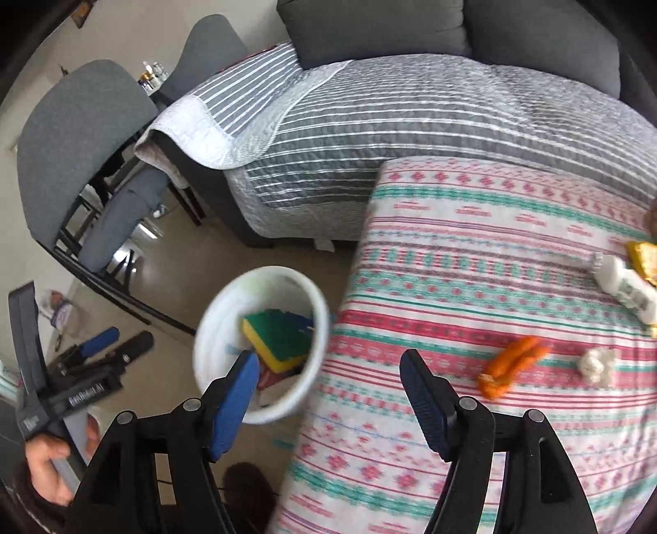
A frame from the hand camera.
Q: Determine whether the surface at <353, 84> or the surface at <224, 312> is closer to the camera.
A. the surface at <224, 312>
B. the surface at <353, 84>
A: A
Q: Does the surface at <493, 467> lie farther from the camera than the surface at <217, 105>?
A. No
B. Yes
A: A
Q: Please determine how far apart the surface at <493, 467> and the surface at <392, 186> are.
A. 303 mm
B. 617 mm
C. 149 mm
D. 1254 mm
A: A
